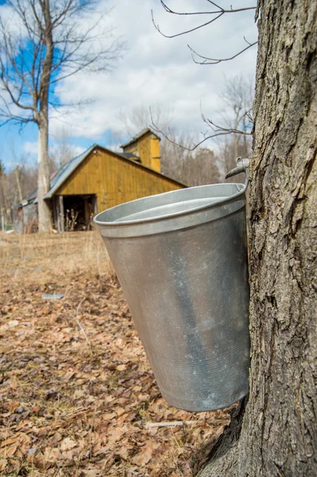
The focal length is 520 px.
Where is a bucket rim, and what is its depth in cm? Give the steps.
Location: (172, 214)
Endpoints: (96, 223), (245, 188)
Size in pixels = √((245 - 96)² + (223 - 188)²) = 153 px
Actual size ≈ 24.0 cm
Distance = focal length × actual size / size in pixels = 520 × 24.0 / 153 = 81.6 cm
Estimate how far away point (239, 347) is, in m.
0.82
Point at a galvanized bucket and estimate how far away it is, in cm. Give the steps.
Location: (187, 288)
Endpoints: (169, 193), (210, 409)
Size in pixels = √((210 - 169)² + (409 - 193)²) = 220 px
Actual size ≈ 34.7 cm
Distance = focal length × actual size / size in pixels = 520 × 34.7 / 220 = 82.0 cm
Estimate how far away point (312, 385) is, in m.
0.81
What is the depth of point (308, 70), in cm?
80.0
